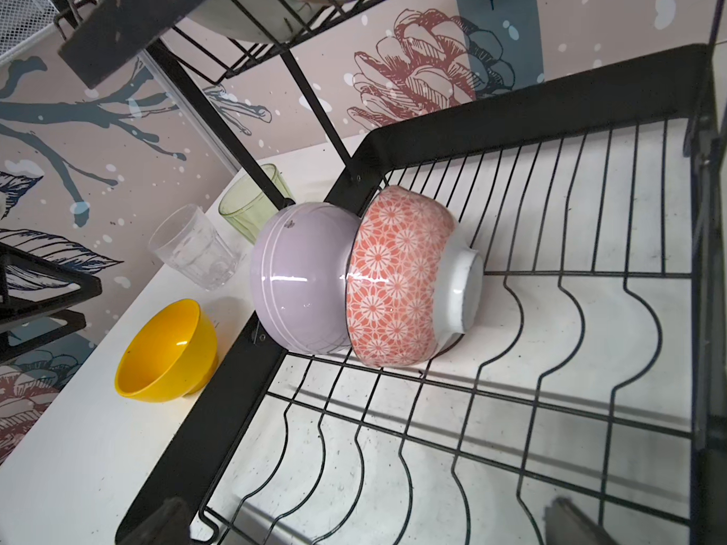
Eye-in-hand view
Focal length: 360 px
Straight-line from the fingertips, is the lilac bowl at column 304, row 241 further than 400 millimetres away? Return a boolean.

false

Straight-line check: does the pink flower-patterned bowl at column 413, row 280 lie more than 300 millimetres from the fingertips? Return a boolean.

false

